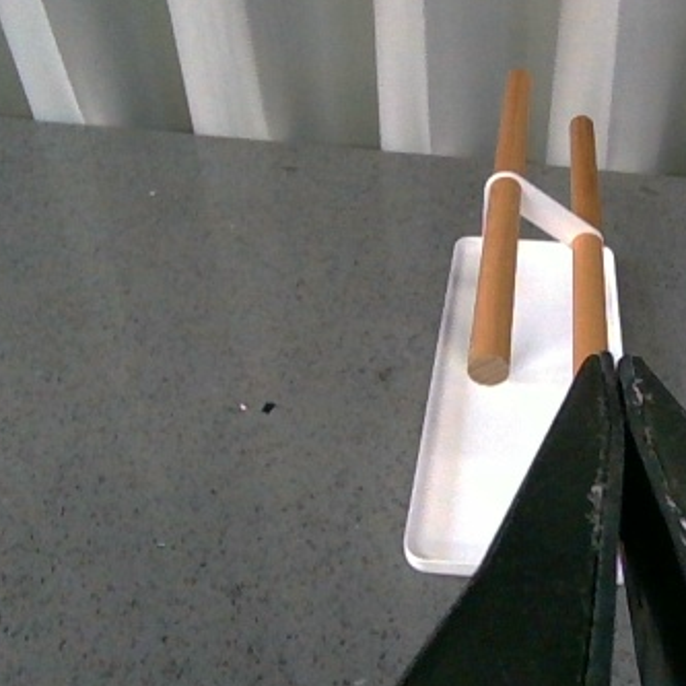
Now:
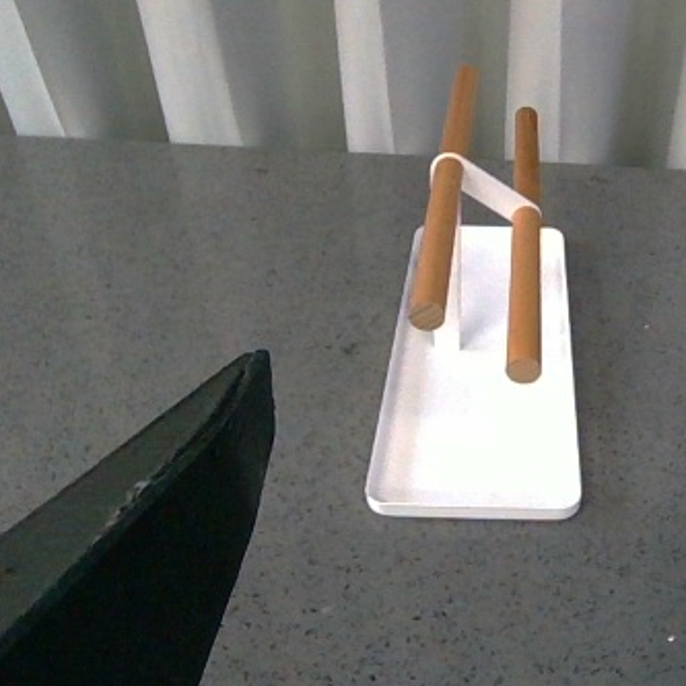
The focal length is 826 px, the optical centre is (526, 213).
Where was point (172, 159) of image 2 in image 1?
[196, 153]
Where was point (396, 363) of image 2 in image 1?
[436, 394]
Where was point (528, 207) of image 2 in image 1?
[589, 233]
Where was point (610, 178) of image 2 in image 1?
[661, 189]
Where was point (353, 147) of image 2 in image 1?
[387, 145]
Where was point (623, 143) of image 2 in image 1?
[674, 151]
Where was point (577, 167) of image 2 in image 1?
[626, 176]
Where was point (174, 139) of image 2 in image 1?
[198, 130]
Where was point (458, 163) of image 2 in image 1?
[516, 184]
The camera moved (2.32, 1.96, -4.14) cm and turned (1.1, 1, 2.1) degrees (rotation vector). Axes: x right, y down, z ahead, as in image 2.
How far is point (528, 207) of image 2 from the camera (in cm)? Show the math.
In image 1: (589, 233)
Lens distortion: small
With the camera's turn undone = (589, 233) rotated by (-1.1, -1, -2.1) degrees = (576, 247)
Disparity in x = 576 - 528 = 48 px
Pixels from centre = 576 - 526 = 50 px
Depth = (focal length · move right - pixels from centre · move ahead) / disparity = (826 · 2.32 - 50 · (-4.14)) / 48 = (1916.32 - (-207)) / 48 = 2123.32 / 48 = 44.2 cm
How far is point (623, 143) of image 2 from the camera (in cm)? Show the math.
In image 1: (674, 151)
Lens distortion: small
With the camera's turn undone = (674, 151) rotated by (-1.1, -1, -2.1) degrees = (657, 162)
Disparity in x = 657 - 623 = 34 px
Pixels from centre = 657 - 526 = 131 px
Depth = (focal length · move right - pixels from centre · move ahead) / disparity = (826 · 2.32 - 131 · (-4.14)) / 34 = (1916.32 - (-542.34)) / 34 = 2458.66 / 34 = 72.3 cm
